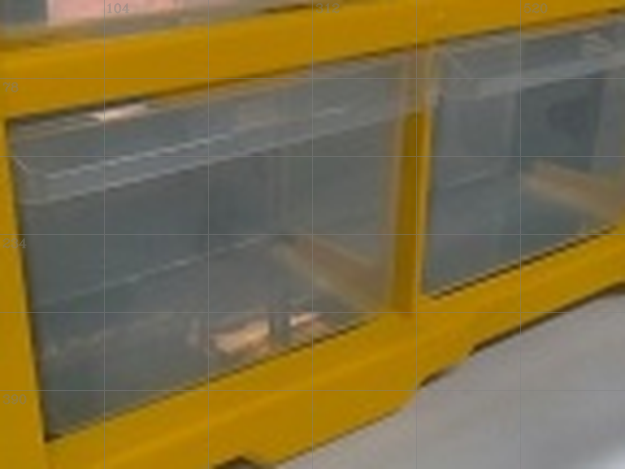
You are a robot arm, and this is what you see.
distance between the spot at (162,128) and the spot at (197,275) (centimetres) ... 4.9
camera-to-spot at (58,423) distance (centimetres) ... 22.3
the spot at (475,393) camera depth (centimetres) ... 29.3
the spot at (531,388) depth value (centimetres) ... 29.5
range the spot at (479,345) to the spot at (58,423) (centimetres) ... 15.1
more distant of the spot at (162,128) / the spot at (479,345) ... spot at (479,345)
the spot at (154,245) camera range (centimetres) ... 22.4
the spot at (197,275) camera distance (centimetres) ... 23.7
